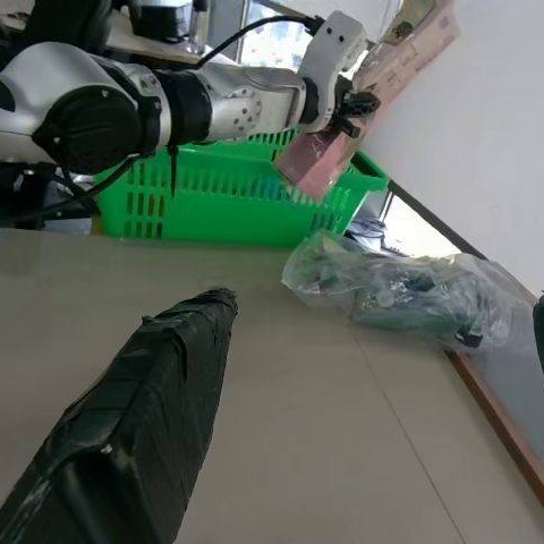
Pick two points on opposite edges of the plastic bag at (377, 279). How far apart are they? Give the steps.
True size ≈ 24.3 cm
Edge pixels: (290, 256), (511, 315)
Size in pixels = √((511 - 290)² + (315 - 256)²) = 229 px
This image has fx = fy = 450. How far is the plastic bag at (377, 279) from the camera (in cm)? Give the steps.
Distance = focal length × true size / size in pixels = 450 × 24.3 / 229 = 47.8 cm
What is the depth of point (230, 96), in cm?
34.9
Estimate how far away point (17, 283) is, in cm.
41.0
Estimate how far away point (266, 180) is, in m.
0.52
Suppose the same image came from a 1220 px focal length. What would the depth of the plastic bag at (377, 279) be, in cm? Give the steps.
Distance = focal length × true size / size in pixels = 1220 × 24.3 / 229 = 129.5 cm
